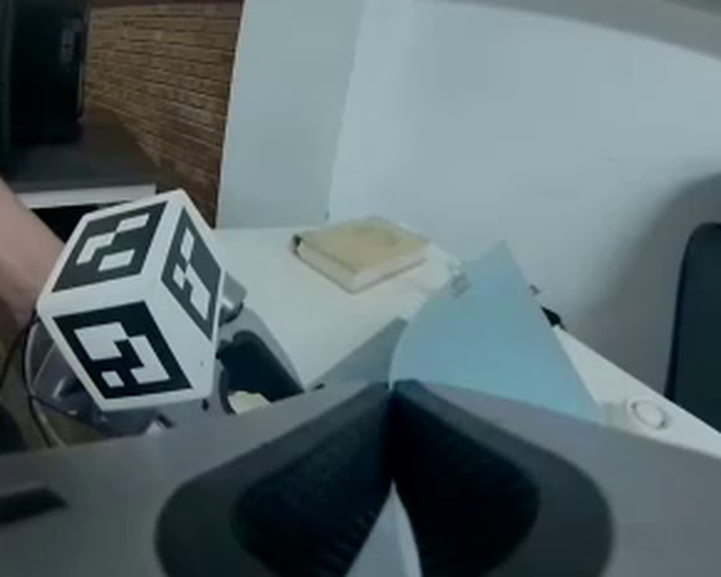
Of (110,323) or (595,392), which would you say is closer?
(110,323)

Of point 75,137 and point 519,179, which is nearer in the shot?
point 519,179

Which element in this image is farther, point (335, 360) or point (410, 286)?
point (410, 286)

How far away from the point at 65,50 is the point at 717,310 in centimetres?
178.6

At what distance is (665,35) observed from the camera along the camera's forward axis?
20.33 inches

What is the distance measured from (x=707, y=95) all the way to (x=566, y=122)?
1.083 feet

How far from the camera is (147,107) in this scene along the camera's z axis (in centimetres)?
137.5

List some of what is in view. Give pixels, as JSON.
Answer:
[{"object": "thin blue sheet", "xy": [387, 558]}]

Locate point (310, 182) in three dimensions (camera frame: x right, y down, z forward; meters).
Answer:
(-0.124, -0.256, 0.879)

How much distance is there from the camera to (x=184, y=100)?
4.100ft

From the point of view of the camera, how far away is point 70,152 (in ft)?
3.13

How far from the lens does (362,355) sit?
0.40 metres

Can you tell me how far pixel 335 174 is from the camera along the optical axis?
2.770ft

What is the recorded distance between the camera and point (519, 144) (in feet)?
2.56

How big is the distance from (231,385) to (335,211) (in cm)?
67.0

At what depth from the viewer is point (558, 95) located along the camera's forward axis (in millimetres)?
688

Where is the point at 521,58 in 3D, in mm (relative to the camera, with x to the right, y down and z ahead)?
(368, -511, 688)

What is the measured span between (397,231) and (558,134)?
44.0cm
